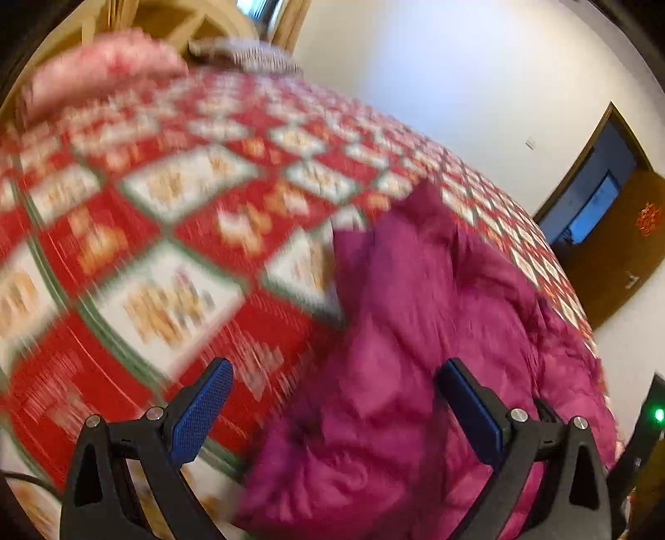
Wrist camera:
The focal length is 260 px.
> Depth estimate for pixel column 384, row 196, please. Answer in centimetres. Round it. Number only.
32
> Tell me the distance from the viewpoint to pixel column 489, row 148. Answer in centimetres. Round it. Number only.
155
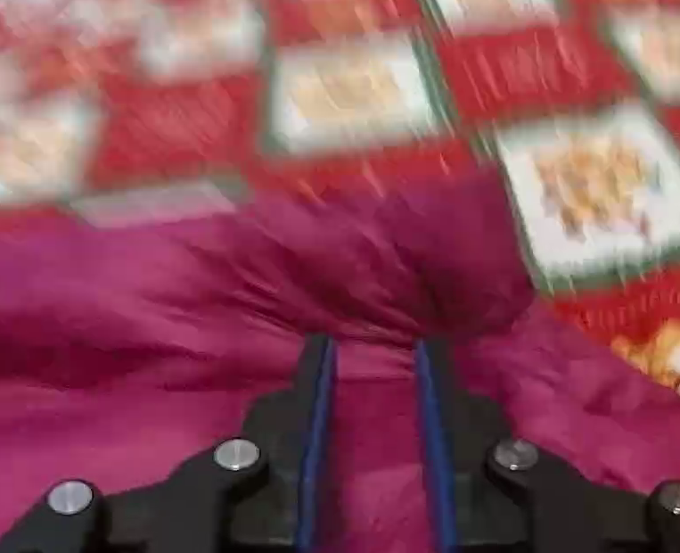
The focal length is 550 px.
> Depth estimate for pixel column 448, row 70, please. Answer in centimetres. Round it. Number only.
27
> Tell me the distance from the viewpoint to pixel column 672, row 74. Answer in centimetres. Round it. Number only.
24
